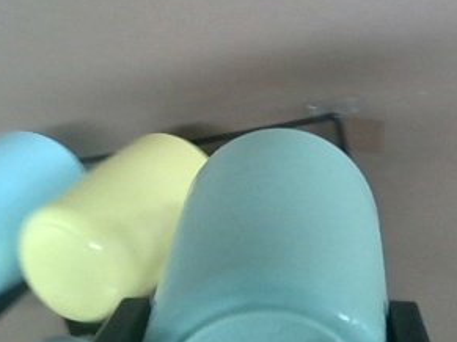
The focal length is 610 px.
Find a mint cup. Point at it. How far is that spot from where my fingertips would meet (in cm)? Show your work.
Where the fingertips would meet: pixel (273, 330), depth ≈ 16.4 cm
Mint cup: pixel (270, 250), depth ≈ 13.8 cm
Ahead = object depth - fingertip depth = 13.8 - 16.4 = -2.6 cm
Right of the fingertips ≈ 0.1 cm
Down from the fingertips ≈ -2.8 cm
Total distance = sqrt(ahead^2 + right^2 + down^2) = sqrt((-2.6)^2 + 0.1^2 + (-2.8)^2) = 3.8 cm
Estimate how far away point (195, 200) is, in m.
0.179
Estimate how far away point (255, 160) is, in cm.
18.3
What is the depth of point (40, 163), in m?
0.317
